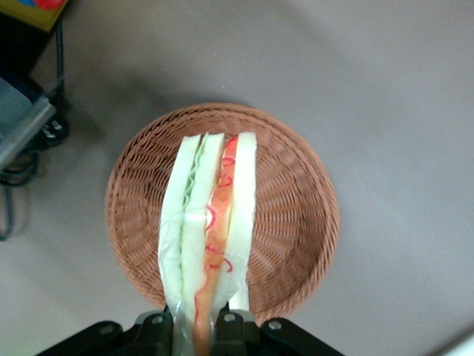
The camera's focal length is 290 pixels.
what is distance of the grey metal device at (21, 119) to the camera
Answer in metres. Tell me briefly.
About 0.344 m.
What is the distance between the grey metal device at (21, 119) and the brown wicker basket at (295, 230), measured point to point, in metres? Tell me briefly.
roughly 0.370 m
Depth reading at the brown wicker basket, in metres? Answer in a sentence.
It's about 0.389 m away.
